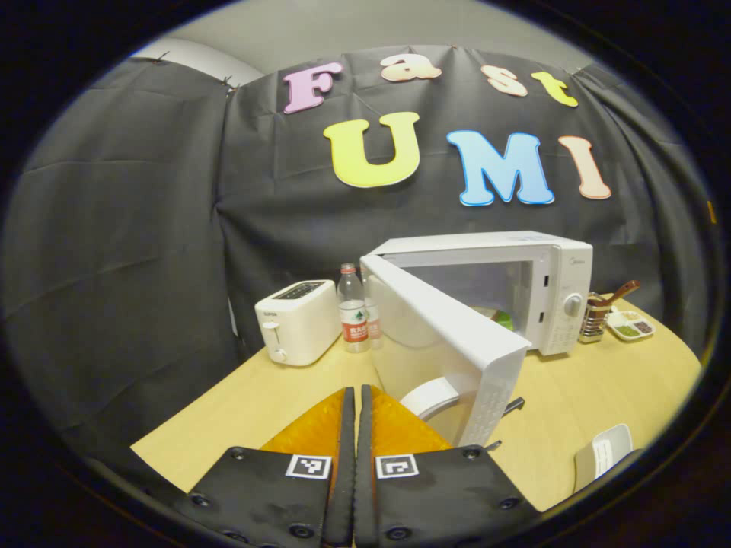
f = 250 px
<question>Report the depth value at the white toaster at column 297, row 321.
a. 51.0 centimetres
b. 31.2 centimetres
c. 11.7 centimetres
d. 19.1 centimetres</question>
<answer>a</answer>
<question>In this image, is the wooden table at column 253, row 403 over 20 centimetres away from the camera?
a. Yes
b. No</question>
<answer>a</answer>
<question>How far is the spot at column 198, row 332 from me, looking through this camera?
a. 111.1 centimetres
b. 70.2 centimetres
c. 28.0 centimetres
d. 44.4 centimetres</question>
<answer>b</answer>
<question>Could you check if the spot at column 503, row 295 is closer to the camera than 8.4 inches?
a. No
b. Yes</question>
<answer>a</answer>
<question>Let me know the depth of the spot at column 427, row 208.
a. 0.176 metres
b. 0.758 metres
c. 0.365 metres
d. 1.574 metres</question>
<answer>b</answer>
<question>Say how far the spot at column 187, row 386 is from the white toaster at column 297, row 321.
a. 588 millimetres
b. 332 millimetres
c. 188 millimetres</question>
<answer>a</answer>
